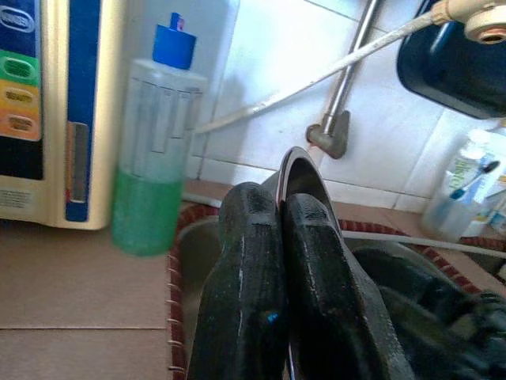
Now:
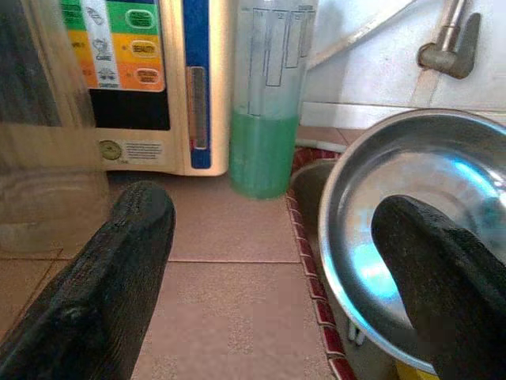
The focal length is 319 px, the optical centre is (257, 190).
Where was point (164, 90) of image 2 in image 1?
[40, 140]
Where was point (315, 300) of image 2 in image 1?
[173, 371]
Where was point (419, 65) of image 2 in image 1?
[307, 141]
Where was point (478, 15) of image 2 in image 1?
[348, 112]
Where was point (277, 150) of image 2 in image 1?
[159, 211]
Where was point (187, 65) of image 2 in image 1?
[69, 120]
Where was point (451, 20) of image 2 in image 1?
[331, 110]
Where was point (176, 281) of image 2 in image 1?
[14, 354]
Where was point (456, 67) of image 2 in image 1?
[333, 149]
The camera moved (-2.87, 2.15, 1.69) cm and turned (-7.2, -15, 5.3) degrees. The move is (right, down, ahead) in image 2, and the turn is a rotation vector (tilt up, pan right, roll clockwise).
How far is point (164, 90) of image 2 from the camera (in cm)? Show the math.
Match in image 1: (40, 140)
Lens distortion: small
With the camera's turn undone = (40, 140) rotated by (7.2, 15, -5.3) degrees = (138, 122)
Shift in y = 122 - 90 = 32 px
Pixels from centre = 122 - 190 = -68 px
Depth = (focal length * move down - pixels from centre * move ahead) / shift = (319 * 2.15 - (-68) * 1.69) / 32 = (685.85 - (-114.92)) / 32 = 800.77 / 32 = 25.0 cm
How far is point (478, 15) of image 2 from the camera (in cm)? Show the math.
Match in image 1: (348, 112)
Lens distortion: small
With the camera's turn undone = (348, 112) rotated by (7.2, 15, -5.3) degrees = (443, 41)
Shift in x = 443 - 478 = -35 px
Pixels from centre = 443 - 257 = 186 px
Depth = (focal length * move right - pixels from centre * move ahead) / shift = (319 * (-2.87) - 186 * 1.69) / (-35) = (-915.53 - 314.34) / (-35) = -1229.87 / (-35) = 35.1 cm
